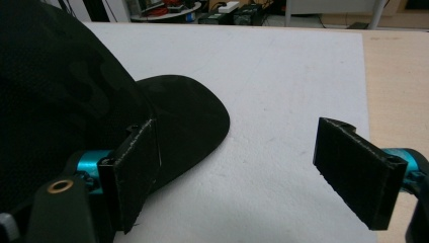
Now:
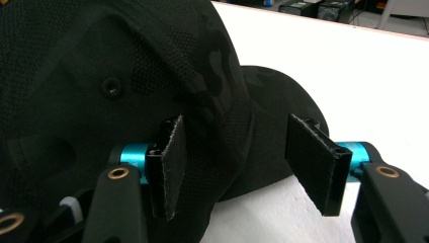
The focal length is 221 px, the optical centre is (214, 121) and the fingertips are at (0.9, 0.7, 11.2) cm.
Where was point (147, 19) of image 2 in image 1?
out of view
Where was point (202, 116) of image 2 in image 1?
[73, 124]
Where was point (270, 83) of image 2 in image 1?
[172, 87]
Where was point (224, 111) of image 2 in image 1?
[100, 115]
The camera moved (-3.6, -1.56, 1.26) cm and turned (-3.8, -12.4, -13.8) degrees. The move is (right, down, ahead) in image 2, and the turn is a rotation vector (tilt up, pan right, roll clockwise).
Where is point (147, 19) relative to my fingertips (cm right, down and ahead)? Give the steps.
In image 1: out of view, so can't triangulate
Depth ≈ 10.6 cm
Right of the camera = (x - centre x) × depth / focal length = (147 - 214) × 10.6 / 221 = -3.2 cm
Down from the camera = (y - centre y) × depth / focal length = (19 - 121) × 10.6 / 221 = -4.9 cm
From the fingertips = (right, down, depth) - fingertips = (-3.2, -4.9, 10.6) - (0.9, 0.7, 11.2) = (-4.1, -5.6, -0.6) cm
If I closed now, would that point be between the fingertips? no
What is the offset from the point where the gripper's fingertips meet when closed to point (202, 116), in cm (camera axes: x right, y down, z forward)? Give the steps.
In image 1: (73, 124)
Lens distortion: small
Corrected for the turn = (73, 124) rotated by (3.8, 12.4, 13.8) degrees = (137, 85)
Disparity in x = 137 - 202 = -65 px
Pixels from centre = 137 - 214 = -77 px
Depth = (focal length × move right - pixels from centre × move ahead) / disparity = (221 × (-3.6) - (-77) × 1.26) / (-65) = (-795.6 - (-97.02)) / (-65) = -698.58 / (-65) = 10.7 cm
Right of the camera = (x - centre x) × depth / focal length = (202 - 214) × 10.7 / 221 = -0.6 cm
Down from the camera = (y - centre y) × depth / focal length = (116 - 121) × 10.7 / 221 = -0.2 cm
From the fingertips = (right, down, depth) - fingertips = (-0.6, -0.2, 10.7) - (0.9, 0.7, 11.2) = (-1.5, -0.9, -0.5) cm
If I closed now, would that point be between the fingertips? yes
